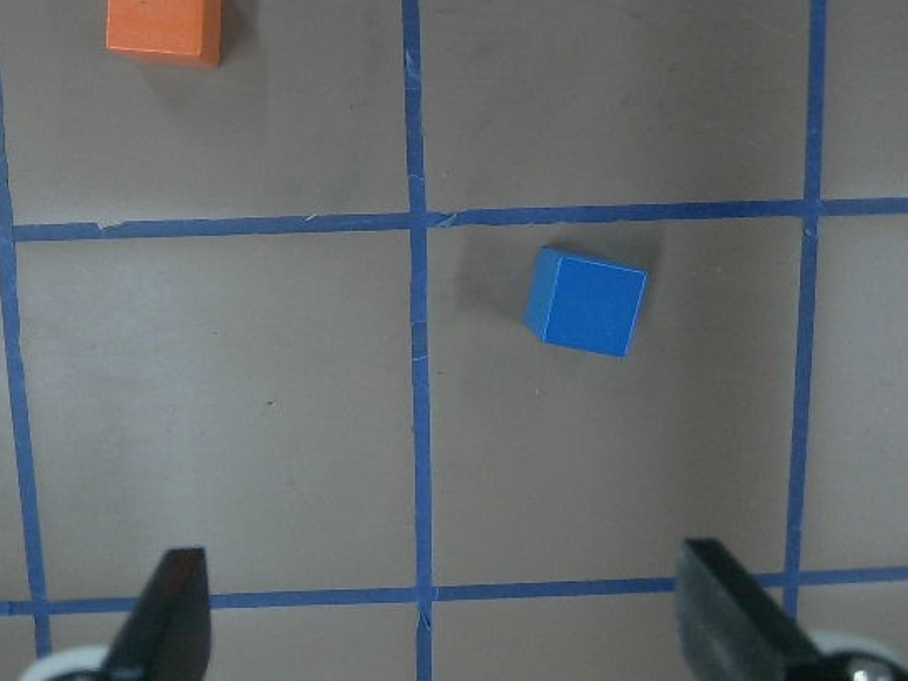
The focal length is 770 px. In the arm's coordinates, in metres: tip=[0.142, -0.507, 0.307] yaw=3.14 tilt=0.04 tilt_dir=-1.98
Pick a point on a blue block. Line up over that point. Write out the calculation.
Blue block: at (585, 303)
Where the gripper would land: (393, 341)
Offset right in the image ≈ 0.103 m
Offset up in the image ≈ 0.025 m
Image right, in the arm's axes = (cos(yaw), sin(yaw)) = (cos(3.14), sin(3.14)) = (-1.000, 0.002)
Image up, in the arm's axes = (-sin(yaw), cos(yaw)) = (-0.002, -1.000)
Move = offset right · image right + offset up · image up = 0.103 · (-1.000, 0.002) + 0.025 · (-0.002, -1.000) = (-0.103, -0.025) m
Target = tip + move = (0.142, -0.507) + (-0.103, -0.025) = (0.039, -0.532) m
Length of the move = √((-0.103)² + (-0.025)²) = 0.106 m
Lined up to begin with (within 0.02 m)? 0.106 ≥ 0.02, so no
